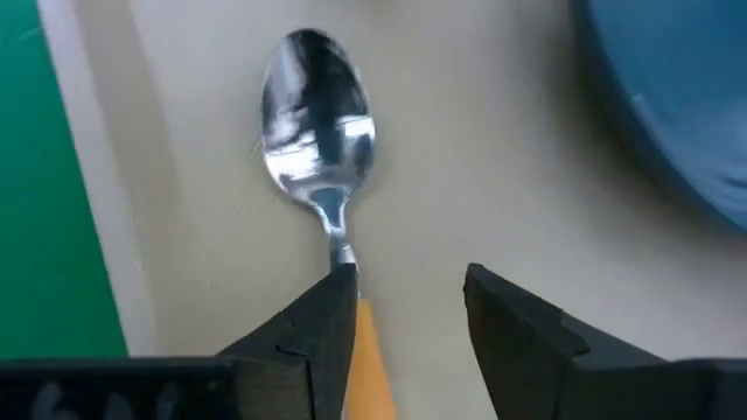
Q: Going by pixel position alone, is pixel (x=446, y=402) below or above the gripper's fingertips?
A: below
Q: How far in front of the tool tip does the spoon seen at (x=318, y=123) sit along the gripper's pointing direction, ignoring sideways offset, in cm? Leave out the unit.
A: 6.0
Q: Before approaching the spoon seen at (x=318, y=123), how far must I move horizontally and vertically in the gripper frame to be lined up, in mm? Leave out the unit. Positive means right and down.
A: (-34, -38)
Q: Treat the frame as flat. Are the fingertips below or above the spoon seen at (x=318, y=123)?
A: below
